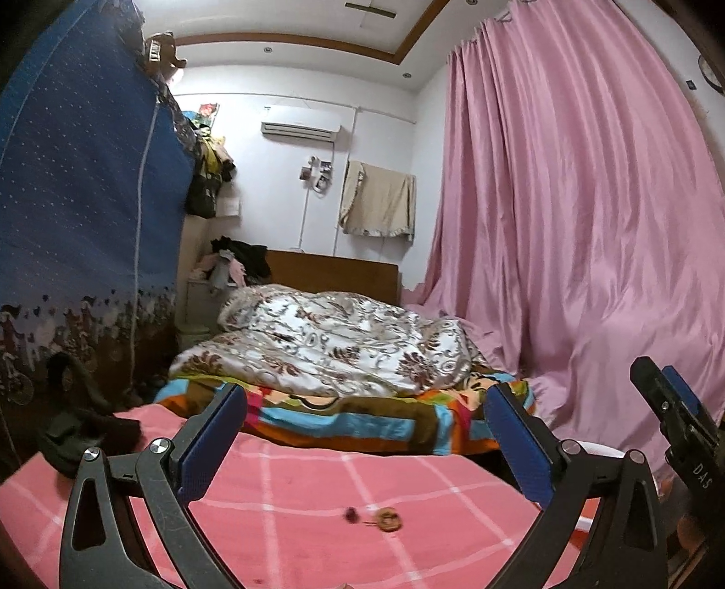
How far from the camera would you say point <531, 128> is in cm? 113 centimetres
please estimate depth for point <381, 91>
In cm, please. 281 centimetres
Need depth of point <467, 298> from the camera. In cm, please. 170 centimetres
